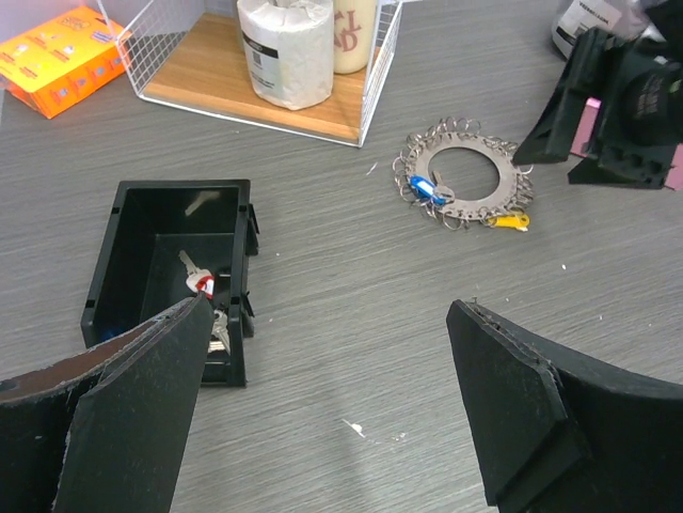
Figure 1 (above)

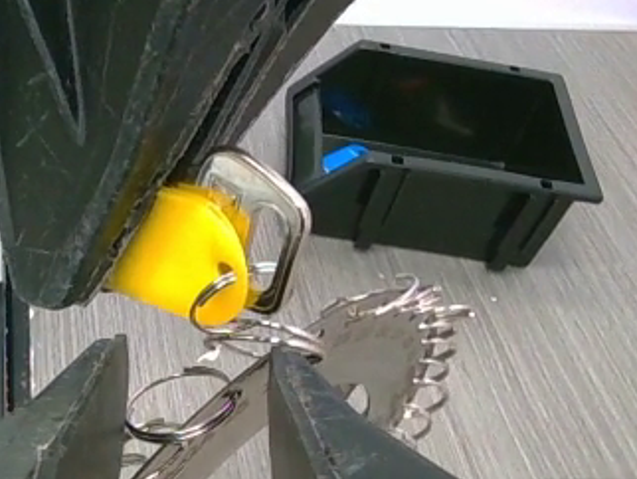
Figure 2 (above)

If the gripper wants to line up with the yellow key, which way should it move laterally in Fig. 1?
right

